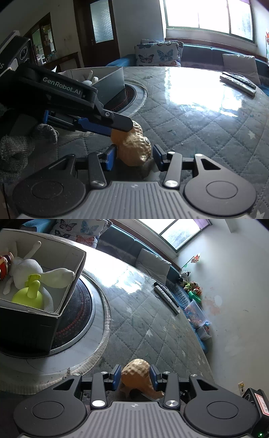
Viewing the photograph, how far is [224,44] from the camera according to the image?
149.1cm

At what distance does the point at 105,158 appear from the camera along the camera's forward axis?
0.096 m

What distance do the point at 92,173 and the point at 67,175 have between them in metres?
0.015

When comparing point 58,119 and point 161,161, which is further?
point 58,119

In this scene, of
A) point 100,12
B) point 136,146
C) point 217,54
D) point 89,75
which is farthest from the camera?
point 100,12

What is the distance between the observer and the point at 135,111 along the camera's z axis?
26.8 cm

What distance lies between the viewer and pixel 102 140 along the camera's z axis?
20.4cm

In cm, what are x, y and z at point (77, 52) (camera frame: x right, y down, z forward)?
(-117.2, -131.3, 213.9)

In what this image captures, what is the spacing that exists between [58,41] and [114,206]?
10.400 ft

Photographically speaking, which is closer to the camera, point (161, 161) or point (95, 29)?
point (161, 161)

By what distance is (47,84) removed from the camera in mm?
78

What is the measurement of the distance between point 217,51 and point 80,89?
1963 millimetres

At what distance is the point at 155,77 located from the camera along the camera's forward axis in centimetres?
43.1

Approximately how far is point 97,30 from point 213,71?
8.364 ft

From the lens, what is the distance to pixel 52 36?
199.9 cm

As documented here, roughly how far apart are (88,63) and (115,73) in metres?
2.433

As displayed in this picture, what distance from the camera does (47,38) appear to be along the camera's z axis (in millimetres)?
2188

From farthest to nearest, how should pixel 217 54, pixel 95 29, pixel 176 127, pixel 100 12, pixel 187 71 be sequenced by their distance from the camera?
pixel 95 29 > pixel 100 12 > pixel 217 54 > pixel 187 71 > pixel 176 127

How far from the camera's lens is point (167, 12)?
1818 mm

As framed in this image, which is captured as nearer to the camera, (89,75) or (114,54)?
(89,75)

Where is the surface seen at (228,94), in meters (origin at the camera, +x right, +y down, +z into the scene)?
(0.274, -0.065, 0.286)

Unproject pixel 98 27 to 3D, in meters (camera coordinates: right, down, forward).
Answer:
(-0.757, -1.846, 2.048)

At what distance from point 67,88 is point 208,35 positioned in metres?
2.632
